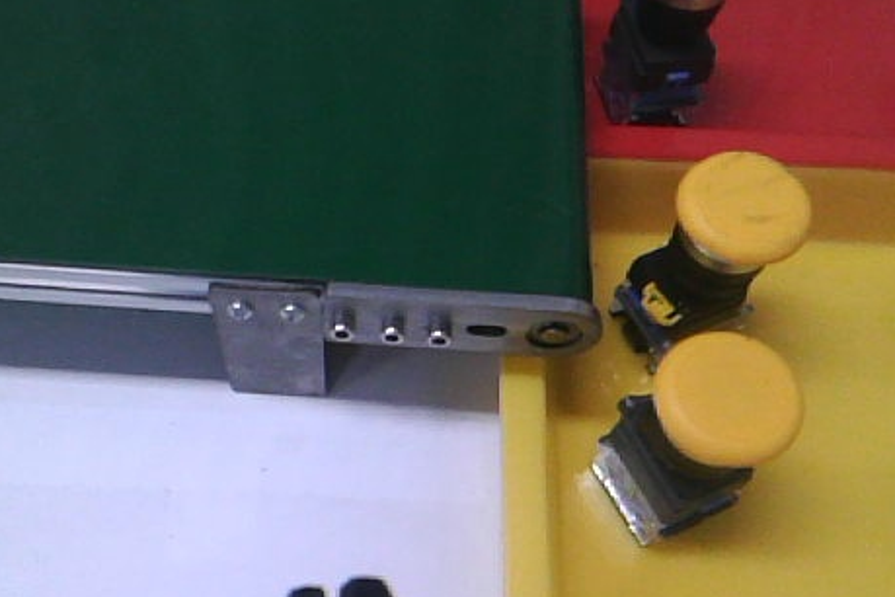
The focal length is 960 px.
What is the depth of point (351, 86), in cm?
30.5
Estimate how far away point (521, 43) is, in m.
0.313
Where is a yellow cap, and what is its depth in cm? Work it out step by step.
Position in the image: (728, 391)
Edges: (656, 399), (802, 399)
Span in pixels = 802 - 656 = 146 px
True span ≈ 3.7 cm
Depth = focal length × true span / span in pixels = 960 × 3.7 / 146 = 24.3 cm
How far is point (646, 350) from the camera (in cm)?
33.5
